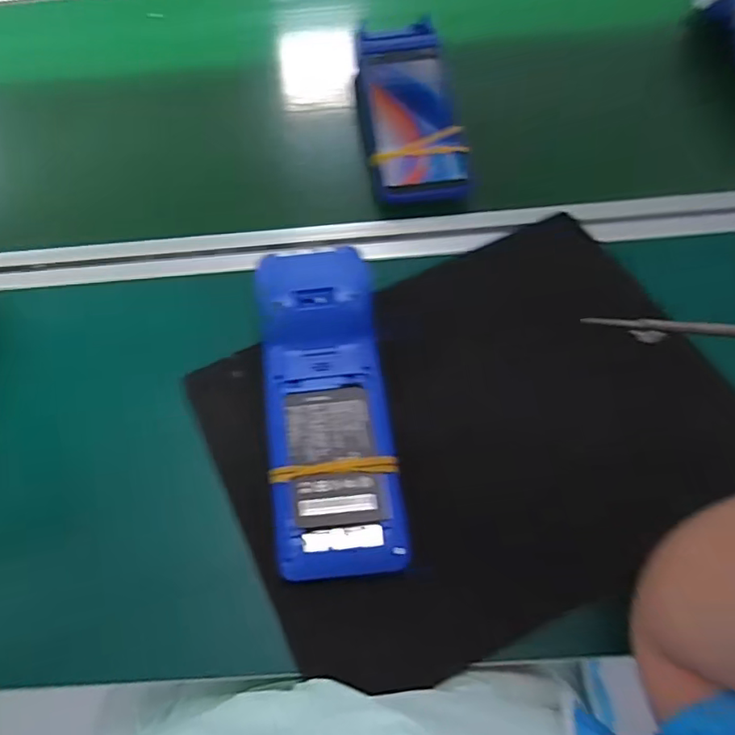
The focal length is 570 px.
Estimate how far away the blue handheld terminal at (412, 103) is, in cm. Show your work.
Opposite edges: (393, 31), (426, 207)
Real size ≈ 16.8 cm
Size in pixels = √((426 - 393)² + (207 - 31)²) = 179 px
Depth = focal length × real size / size in pixels = 570 × 16.8 / 179 = 53.5 cm
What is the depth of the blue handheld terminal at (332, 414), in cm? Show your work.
Opposite edges: (311, 251), (345, 578)
Real size ≈ 22.3 cm
Size in pixels = √((345 - 311)² + (578 - 251)²) = 329 px
Depth = focal length × real size / size in pixels = 570 × 22.3 / 329 = 38.6 cm
